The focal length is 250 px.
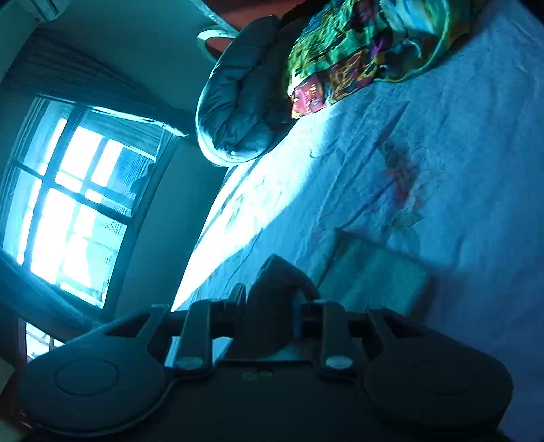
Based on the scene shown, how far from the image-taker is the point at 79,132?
164.8 centimetres

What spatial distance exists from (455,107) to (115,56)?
2.17m

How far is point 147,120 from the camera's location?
5.049 feet

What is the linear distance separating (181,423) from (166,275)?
189.2 centimetres

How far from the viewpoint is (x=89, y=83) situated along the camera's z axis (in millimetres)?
1287

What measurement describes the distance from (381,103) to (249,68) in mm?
538

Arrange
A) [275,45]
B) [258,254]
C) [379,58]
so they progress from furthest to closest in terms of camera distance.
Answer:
1. [275,45]
2. [258,254]
3. [379,58]

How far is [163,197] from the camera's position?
1.71 meters

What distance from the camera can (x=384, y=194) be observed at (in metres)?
0.23

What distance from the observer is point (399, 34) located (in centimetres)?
22.8

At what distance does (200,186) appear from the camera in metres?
1.77

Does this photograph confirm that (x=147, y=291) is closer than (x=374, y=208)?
No

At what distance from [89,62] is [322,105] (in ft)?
6.53

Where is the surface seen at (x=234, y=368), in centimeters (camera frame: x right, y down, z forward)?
(-0.8, 3.4, 5.7)

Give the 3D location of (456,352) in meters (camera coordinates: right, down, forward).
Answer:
(0.054, 0.034, 0.051)

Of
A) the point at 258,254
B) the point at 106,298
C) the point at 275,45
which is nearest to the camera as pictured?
the point at 258,254

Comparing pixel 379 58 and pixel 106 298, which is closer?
pixel 379 58

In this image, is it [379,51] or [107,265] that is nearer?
[379,51]

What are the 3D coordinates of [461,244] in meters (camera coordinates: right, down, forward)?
(0.131, 0.008, 0.133)

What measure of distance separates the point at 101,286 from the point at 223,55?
6.747ft

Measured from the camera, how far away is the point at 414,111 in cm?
22.0

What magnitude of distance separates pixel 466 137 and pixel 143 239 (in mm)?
1888

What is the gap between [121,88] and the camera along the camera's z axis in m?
1.38
